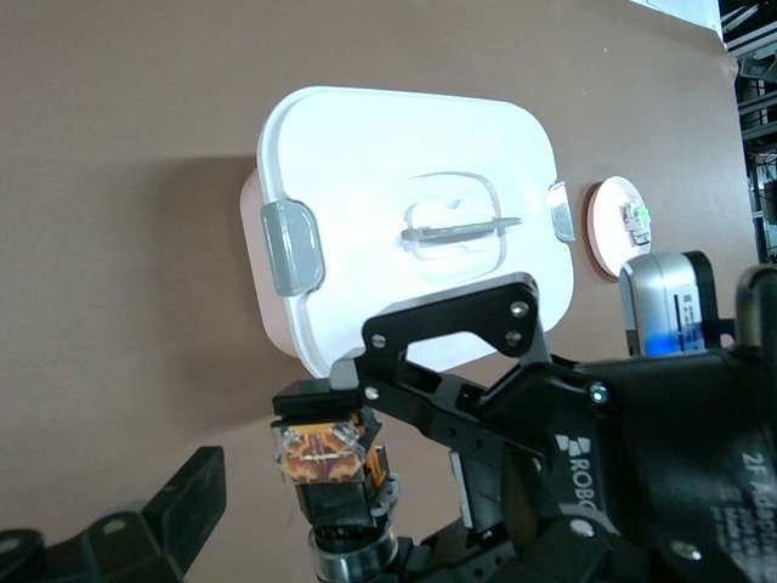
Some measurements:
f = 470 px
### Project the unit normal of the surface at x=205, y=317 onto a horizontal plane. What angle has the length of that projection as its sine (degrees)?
0°

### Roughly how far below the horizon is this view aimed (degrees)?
56°

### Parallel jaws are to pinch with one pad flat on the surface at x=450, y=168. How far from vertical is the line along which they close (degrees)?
4°

